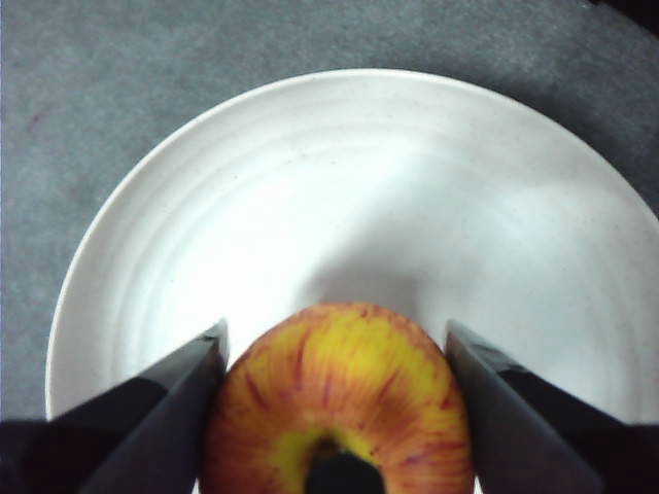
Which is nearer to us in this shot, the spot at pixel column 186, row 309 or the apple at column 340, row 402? the apple at column 340, row 402
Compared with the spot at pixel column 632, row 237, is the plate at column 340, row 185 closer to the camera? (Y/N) N
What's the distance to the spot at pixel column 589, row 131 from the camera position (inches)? 6.1 inches
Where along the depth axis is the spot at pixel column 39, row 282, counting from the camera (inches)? 7.1 inches
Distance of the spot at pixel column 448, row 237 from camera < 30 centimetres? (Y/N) Y
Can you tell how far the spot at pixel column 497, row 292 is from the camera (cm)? 15.2 centimetres
